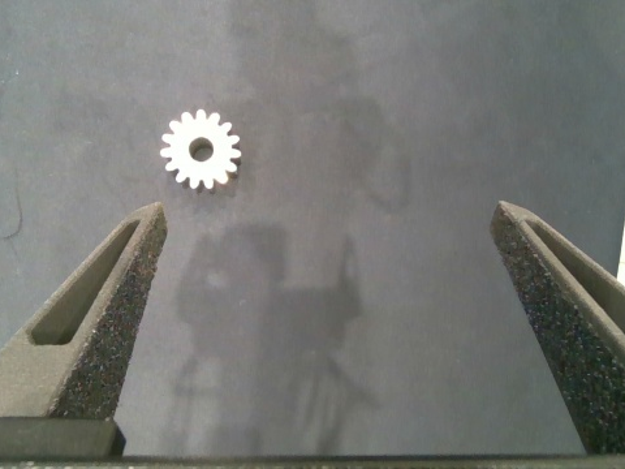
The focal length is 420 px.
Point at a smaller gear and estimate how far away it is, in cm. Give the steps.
Position in the image: (201, 132)
Edges: (163, 149), (236, 149)
Size in pixels = 236 - 163 = 73 px
True size ≈ 4.6 cm
Distance from the camera = focal length * true size / size in pixels = 420 * 4.6 / 73 = 26.5 cm
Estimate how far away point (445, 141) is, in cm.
32.1
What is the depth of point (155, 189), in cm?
29.6
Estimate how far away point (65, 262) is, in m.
0.290
